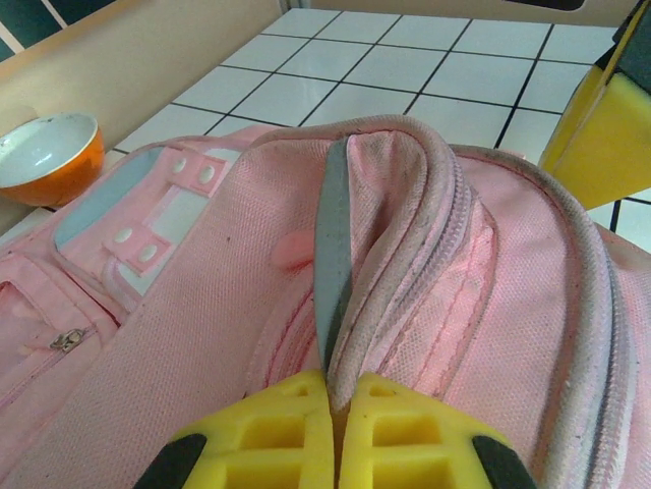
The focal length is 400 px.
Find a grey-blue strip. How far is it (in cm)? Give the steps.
Pixel: (333, 265)
Edges: (315, 254), (350, 254)
Size in pixels = 350 - 315 = 35 px
Real size ≈ 1.0 cm
Depth = focal length · real size / size in pixels = 400 · 1.0 / 35 = 11.4 cm
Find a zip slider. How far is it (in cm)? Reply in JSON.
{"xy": [68, 340], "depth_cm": 22.0}
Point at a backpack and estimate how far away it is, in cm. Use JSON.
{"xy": [466, 260], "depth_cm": 11.1}
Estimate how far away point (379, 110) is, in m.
0.432
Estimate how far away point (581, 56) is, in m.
0.440
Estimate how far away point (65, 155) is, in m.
0.418
